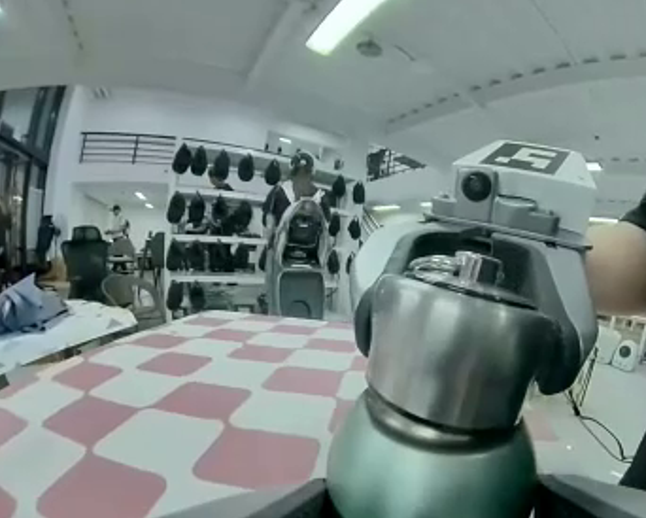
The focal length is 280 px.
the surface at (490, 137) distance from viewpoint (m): 3.486
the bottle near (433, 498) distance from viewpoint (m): 0.056
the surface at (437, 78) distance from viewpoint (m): 2.699
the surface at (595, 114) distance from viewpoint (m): 2.083
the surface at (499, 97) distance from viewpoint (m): 2.407
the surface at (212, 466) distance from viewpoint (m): 0.169
